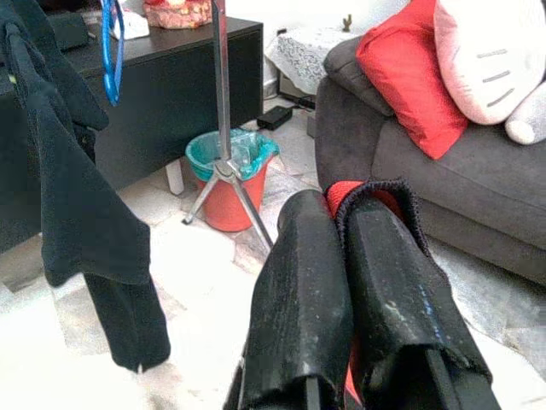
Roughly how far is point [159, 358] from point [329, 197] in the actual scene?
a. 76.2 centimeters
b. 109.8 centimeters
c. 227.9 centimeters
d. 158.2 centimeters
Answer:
a.
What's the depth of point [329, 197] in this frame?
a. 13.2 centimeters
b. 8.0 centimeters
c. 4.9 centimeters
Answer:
b.
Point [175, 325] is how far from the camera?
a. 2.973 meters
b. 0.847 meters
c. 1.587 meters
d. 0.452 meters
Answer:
b.
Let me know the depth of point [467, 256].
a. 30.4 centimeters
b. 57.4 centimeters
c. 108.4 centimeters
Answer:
c.
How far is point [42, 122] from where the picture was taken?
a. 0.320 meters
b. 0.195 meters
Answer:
a.
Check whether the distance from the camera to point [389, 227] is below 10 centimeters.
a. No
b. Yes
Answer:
b.
